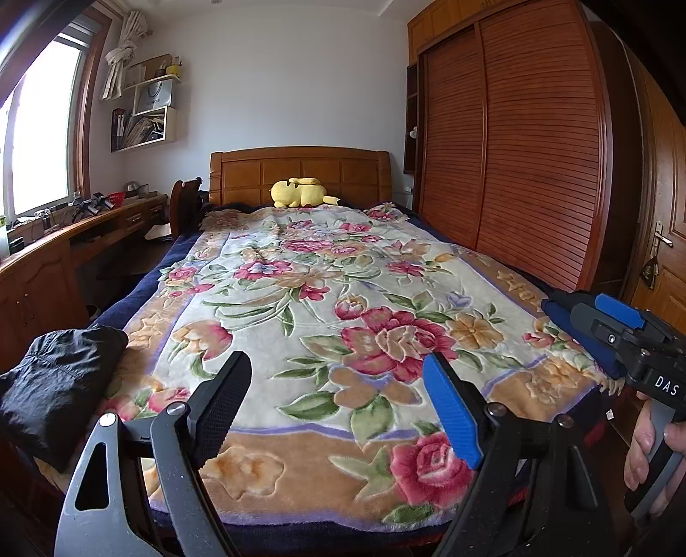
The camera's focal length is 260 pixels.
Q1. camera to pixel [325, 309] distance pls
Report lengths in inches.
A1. It's 21.7 in away.

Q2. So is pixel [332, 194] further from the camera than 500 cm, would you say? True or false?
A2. False.

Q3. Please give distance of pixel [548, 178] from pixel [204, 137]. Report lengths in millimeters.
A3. Straight line: 2111 mm.

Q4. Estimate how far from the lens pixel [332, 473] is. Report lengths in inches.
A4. Estimated at 8.6 in.

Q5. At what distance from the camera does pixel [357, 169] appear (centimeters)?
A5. Looks like 187.1 cm.

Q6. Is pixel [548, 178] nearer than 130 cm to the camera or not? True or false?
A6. True.

